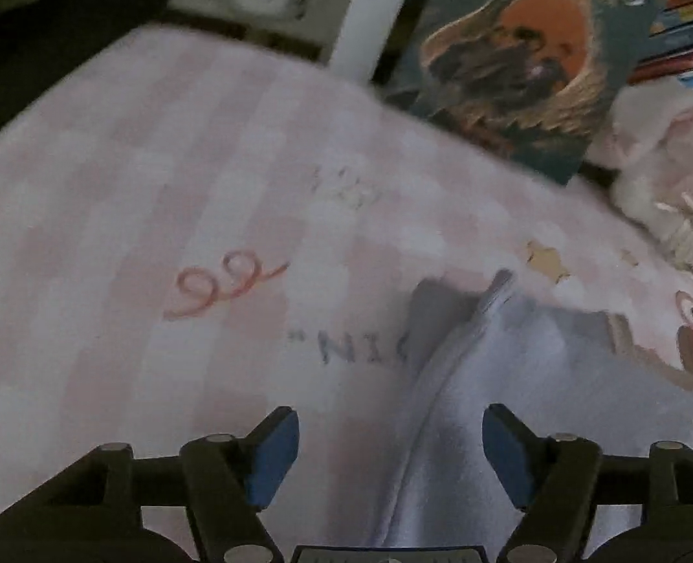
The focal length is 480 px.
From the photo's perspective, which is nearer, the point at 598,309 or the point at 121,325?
the point at 121,325

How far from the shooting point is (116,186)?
0.227m

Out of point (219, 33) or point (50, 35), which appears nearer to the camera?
point (50, 35)

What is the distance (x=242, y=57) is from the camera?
0.356 metres

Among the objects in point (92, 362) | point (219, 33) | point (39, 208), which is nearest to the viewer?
point (92, 362)

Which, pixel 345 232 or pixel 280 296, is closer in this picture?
pixel 280 296

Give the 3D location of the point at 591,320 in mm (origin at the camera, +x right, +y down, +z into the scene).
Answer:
(144, 23, 260)

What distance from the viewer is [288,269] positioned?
227 mm

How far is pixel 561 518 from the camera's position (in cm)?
6.5

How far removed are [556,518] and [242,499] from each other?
0.052 metres

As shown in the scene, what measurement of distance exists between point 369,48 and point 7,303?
319mm

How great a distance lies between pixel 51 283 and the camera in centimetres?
18.1

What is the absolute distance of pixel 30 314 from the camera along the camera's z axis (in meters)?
0.169

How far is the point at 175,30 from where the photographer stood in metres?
0.358

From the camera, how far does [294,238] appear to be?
24.2 cm

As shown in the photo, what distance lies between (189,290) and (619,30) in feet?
1.136

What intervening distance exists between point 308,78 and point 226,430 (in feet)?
0.953

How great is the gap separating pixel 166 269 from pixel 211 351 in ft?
0.150

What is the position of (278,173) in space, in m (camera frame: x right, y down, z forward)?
(-0.039, -0.062, 0.272)

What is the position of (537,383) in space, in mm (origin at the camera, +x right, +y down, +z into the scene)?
(86, 46, 204)

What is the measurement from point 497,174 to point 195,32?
0.923 ft

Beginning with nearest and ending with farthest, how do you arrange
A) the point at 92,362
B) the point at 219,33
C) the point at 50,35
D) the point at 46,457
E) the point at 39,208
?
the point at 46,457, the point at 92,362, the point at 39,208, the point at 50,35, the point at 219,33

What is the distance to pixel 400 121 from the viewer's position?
1.173ft
